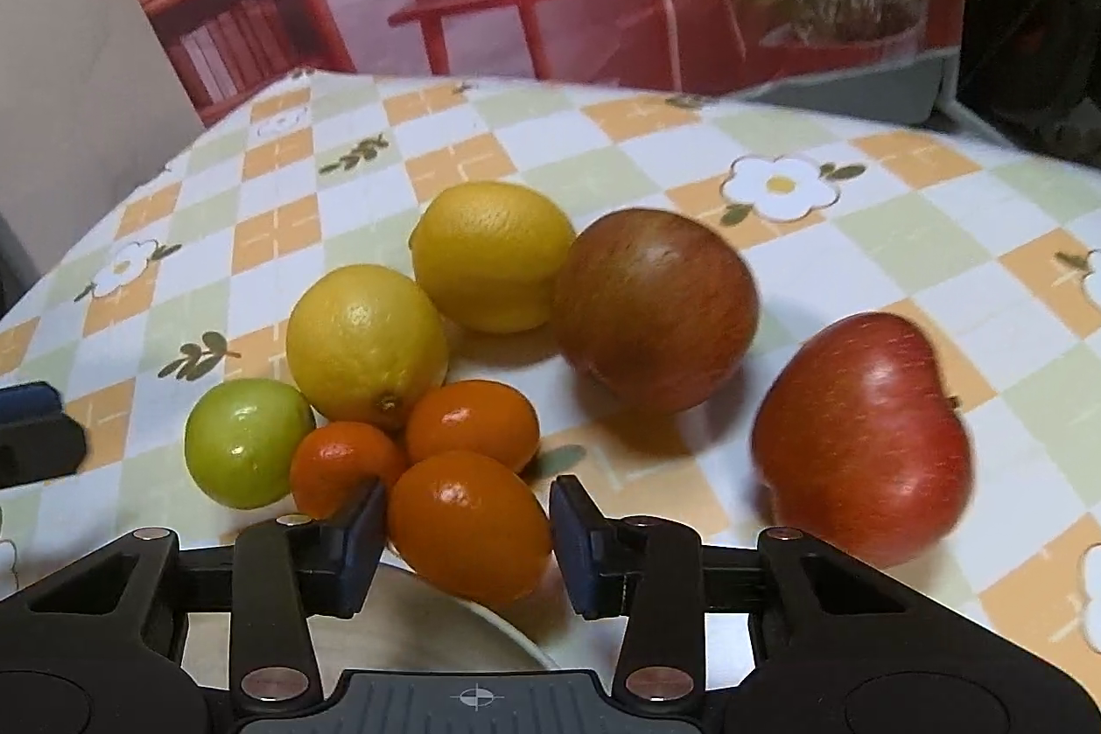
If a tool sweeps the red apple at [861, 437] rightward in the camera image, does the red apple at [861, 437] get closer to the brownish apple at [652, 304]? No.
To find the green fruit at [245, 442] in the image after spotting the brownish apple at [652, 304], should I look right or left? Left.
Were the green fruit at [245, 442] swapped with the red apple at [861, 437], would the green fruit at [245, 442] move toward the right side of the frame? Yes.
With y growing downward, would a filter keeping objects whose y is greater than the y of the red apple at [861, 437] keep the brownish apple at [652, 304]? No.
